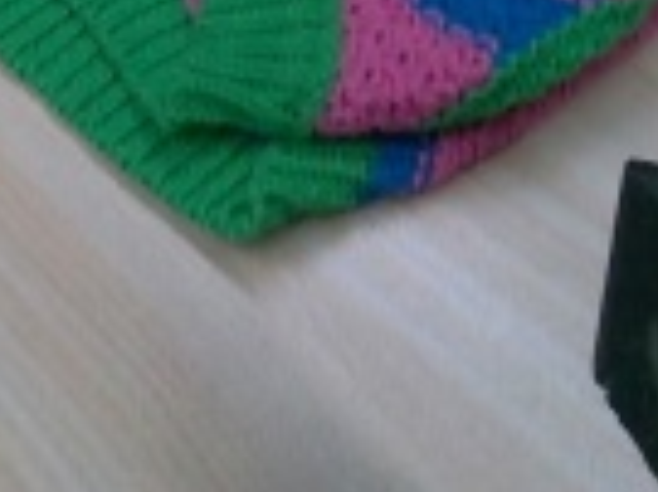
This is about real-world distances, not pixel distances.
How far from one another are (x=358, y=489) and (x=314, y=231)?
0.040 meters

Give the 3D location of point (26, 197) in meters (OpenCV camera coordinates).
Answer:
(-0.050, -0.008, 0.171)

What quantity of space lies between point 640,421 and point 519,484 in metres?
0.051

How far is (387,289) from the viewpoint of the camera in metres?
0.164

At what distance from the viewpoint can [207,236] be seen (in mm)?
167

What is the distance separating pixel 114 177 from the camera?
17.2 cm

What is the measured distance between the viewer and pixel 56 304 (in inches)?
6.41

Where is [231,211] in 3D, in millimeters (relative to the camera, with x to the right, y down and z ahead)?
(-15, -5, 163)

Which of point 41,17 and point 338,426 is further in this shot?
point 41,17

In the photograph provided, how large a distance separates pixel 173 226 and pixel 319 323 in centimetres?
2.8

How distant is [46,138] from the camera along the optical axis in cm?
17.6

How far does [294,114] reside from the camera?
0.529 feet

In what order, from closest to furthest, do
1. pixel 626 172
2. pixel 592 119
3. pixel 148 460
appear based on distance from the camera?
pixel 626 172
pixel 148 460
pixel 592 119

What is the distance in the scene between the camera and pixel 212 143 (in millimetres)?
169

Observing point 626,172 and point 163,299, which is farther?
point 163,299

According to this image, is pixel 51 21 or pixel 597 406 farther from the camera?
pixel 51 21

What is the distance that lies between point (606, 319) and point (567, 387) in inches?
1.94

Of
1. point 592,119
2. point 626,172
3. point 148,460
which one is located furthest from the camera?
point 592,119

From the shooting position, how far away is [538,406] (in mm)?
156

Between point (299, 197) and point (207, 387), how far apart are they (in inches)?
1.23

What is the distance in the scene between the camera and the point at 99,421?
0.508 feet

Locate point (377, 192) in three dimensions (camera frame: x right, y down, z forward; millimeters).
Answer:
(7, -9, 167)

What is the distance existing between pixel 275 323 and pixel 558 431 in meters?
0.042
